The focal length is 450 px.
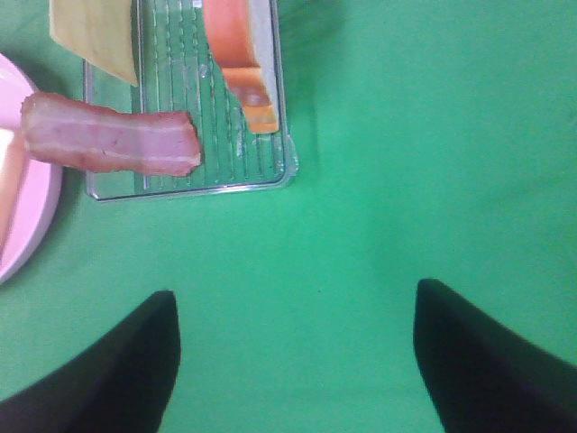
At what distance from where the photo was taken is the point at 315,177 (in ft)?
1.046

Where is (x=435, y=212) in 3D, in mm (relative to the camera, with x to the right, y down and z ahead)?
(98, 8, 301)

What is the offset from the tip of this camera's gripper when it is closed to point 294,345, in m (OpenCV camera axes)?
(0.004, 0.068, 0.187)

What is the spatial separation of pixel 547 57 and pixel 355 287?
19.9 cm

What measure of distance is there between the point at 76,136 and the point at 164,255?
0.102m

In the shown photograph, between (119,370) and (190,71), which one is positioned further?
(190,71)

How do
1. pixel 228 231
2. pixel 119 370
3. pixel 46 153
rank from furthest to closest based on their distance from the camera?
1. pixel 228 231
2. pixel 46 153
3. pixel 119 370

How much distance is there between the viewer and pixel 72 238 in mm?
345

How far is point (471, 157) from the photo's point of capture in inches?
11.89

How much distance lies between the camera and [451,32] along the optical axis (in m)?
0.315

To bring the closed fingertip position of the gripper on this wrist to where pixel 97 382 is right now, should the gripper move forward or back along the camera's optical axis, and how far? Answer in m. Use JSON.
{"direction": "back", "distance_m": 0.042}

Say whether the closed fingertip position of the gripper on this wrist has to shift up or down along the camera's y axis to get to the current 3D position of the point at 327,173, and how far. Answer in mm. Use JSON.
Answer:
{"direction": "up", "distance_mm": 50}

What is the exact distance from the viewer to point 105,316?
334 millimetres

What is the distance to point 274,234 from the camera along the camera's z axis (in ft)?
1.047

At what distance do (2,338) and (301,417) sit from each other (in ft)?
0.768

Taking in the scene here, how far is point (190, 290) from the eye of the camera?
0.325 m

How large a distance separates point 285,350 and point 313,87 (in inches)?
7.34

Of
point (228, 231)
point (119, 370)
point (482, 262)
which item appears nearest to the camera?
point (119, 370)

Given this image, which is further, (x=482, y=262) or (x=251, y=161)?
(x=251, y=161)

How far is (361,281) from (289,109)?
0.133 meters

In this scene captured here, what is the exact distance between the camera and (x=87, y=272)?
34.0cm

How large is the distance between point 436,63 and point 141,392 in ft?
0.949

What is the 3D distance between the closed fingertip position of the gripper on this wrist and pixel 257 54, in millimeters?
150

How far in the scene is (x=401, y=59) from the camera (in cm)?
31.9

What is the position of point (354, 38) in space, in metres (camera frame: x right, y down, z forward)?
(0.048, -0.117, 0.327)

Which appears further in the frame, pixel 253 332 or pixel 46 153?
pixel 253 332

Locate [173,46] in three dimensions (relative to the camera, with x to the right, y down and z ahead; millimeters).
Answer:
(-89, -120, 353)
